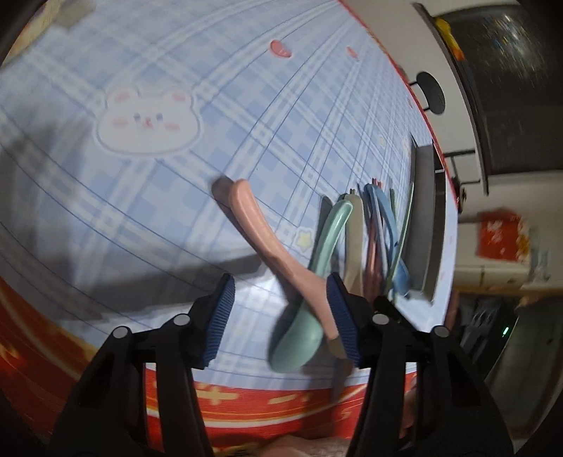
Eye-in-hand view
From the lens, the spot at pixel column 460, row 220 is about 1.70 meters away.
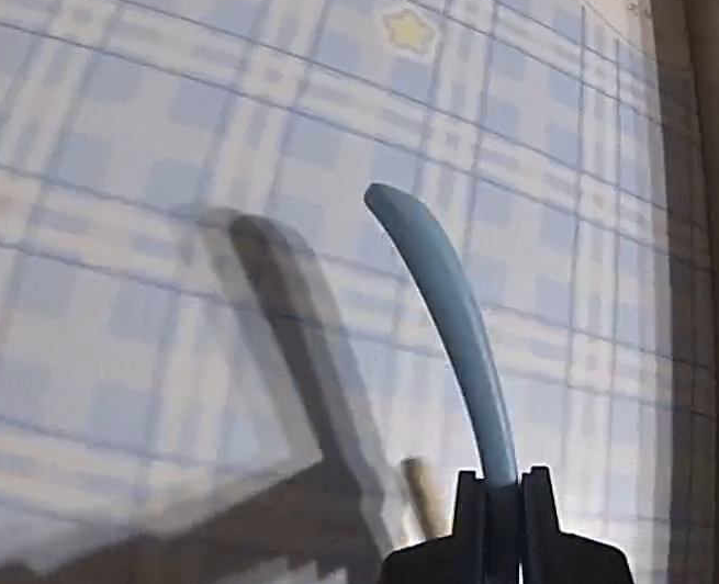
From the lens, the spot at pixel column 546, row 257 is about 0.18 meters away.
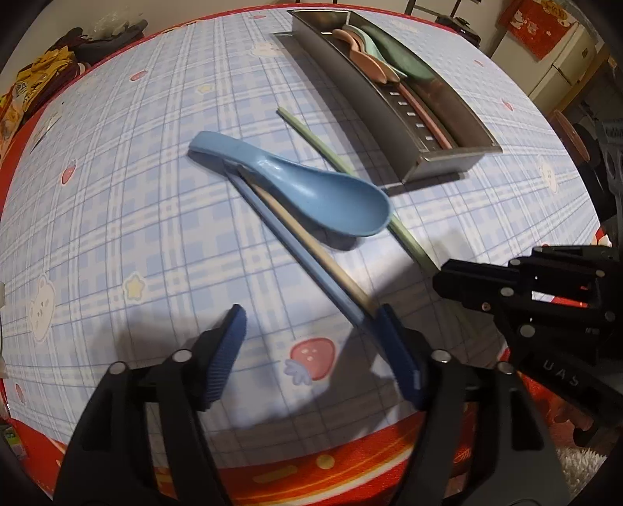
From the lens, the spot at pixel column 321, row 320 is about 0.13 meters away.
